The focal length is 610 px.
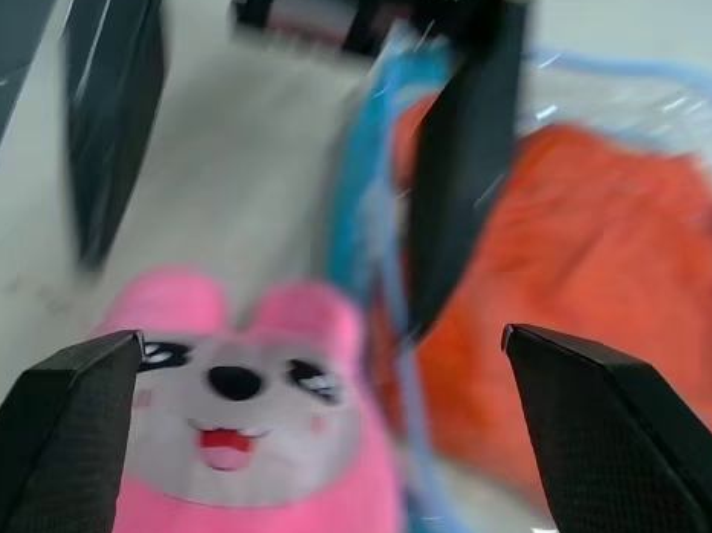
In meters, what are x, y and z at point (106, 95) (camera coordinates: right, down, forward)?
(-0.046, -0.031, 0.107)

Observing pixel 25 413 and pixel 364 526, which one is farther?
pixel 364 526

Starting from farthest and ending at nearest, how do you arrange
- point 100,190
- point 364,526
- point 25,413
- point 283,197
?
point 283,197 → point 364,526 → point 100,190 → point 25,413

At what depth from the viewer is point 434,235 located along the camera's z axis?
0.395ft

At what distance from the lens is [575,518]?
0.08 meters

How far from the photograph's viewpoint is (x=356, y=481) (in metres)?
0.15

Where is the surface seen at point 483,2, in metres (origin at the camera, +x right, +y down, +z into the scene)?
(0.028, -0.059, 0.139)

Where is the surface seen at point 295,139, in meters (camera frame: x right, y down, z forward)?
(-0.027, -0.055, 0.265)

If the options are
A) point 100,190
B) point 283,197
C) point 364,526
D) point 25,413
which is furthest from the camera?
point 283,197

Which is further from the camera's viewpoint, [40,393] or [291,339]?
[291,339]

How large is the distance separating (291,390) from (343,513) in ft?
0.11

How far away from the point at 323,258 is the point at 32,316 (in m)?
0.11

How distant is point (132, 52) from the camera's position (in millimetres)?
110

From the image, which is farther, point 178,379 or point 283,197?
point 283,197

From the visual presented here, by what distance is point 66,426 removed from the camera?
0.07 meters

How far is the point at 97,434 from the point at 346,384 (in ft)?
0.32

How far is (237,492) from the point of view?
5.72 inches

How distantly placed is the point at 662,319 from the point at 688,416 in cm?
19.5

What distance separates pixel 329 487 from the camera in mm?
151

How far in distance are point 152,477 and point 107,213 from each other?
0.07m

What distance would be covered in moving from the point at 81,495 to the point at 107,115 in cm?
6.8

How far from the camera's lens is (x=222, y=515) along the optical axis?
0.14 meters

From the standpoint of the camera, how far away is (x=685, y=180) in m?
0.30
